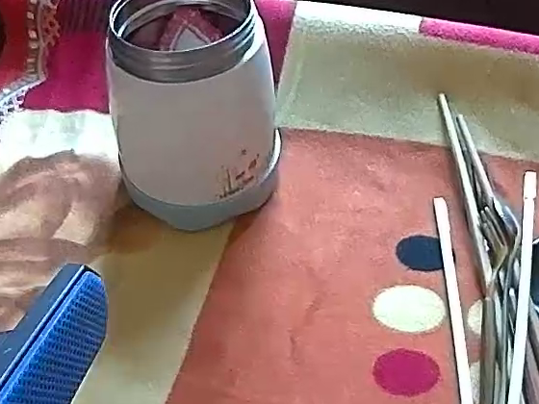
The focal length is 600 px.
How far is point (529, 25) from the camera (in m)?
1.141
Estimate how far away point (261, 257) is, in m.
0.346
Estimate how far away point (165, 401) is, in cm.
27.2
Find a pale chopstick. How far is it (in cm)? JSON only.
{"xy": [441, 209], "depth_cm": 37.7}
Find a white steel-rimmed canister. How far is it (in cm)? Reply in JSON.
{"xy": [194, 117], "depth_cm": 30.3}
